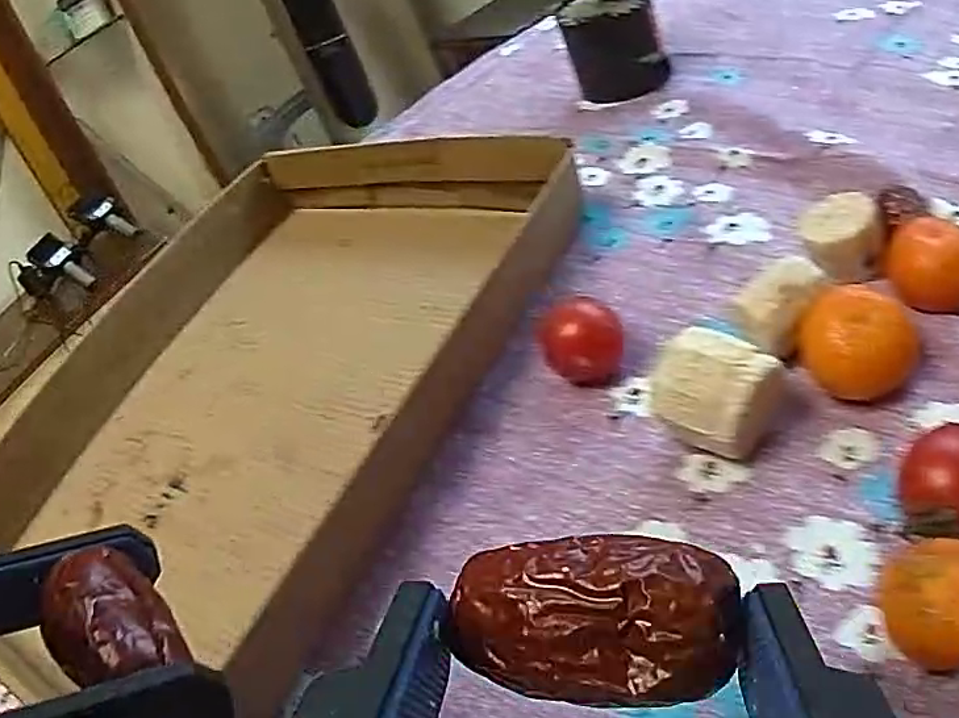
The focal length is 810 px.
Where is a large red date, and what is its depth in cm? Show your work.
Pixel: (600, 620)
Edge pixels: (593, 535), (593, 704)
Apparent size = 704 − 535 = 169 px
Actual size ≈ 2.4 cm
Depth = focal length × actual size / apparent size = 810 × 2.4 / 169 = 11.5 cm
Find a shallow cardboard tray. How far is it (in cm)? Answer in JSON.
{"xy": [255, 406], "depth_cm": 32.4}
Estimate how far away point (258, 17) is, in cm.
192.2
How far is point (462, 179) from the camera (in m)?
0.38
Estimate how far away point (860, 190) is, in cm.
31.6
